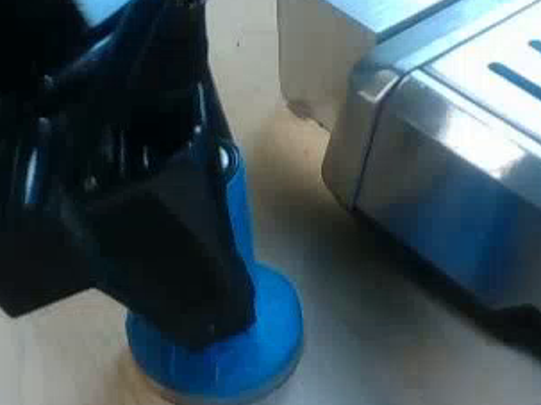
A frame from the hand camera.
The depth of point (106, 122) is 206 millimeters.
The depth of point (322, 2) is 353 millimeters.
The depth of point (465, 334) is 316 millimeters.
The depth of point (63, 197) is 193 millimeters.
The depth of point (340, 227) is 351 millimeters.
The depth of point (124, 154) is 219 millimeters.
